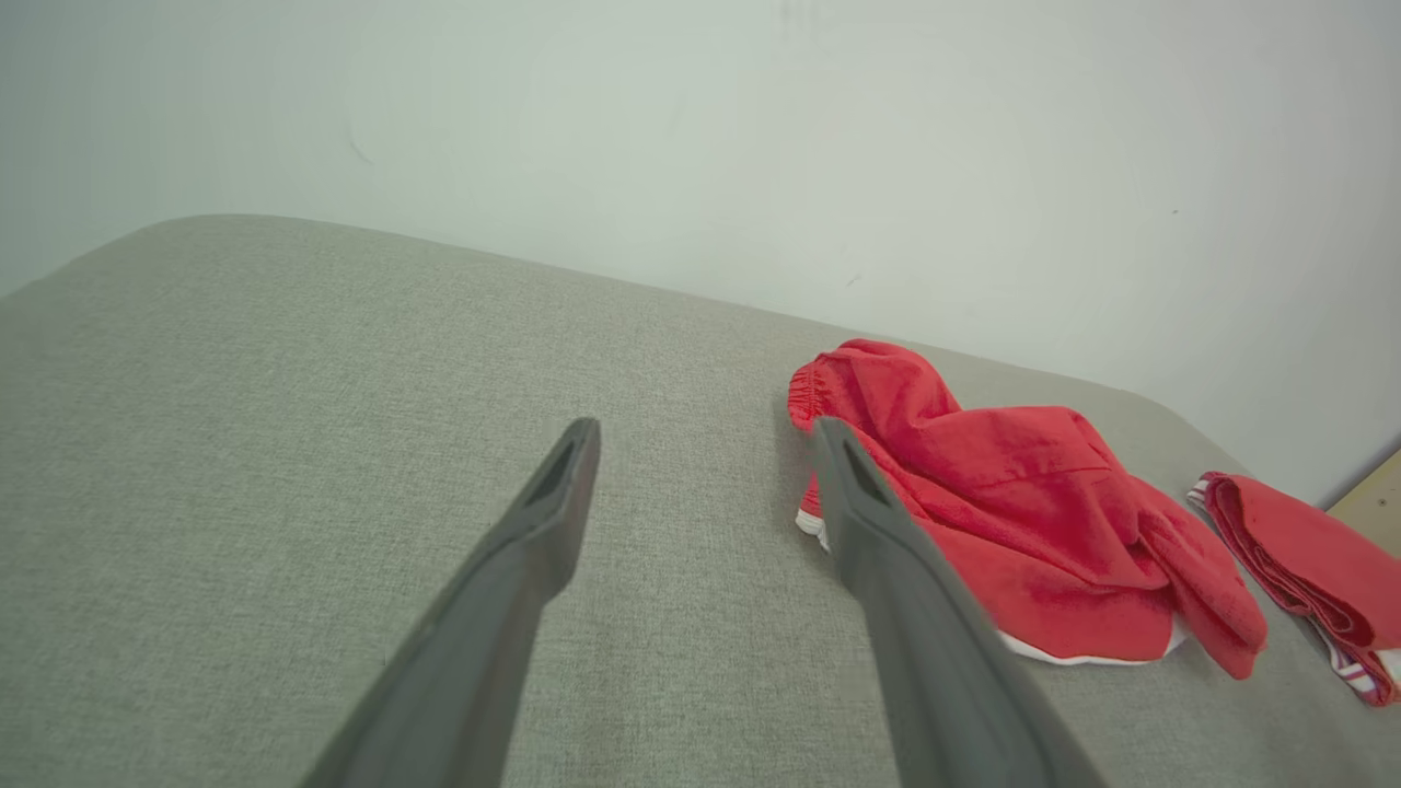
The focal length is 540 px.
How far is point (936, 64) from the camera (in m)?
0.534
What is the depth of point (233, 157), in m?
0.519
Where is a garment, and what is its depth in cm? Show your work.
Location: (1087, 559)
Endpoints: (841, 346), (1172, 639)
Apparent span = sqrt((1172 - 841)^2 + (639 - 346)^2) = 442 px
Real span ≈ 22.1 cm
Depth = focal length * real span / apparent span = 540 * 22.1 / 442 = 27.0 cm
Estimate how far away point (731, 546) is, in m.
0.243
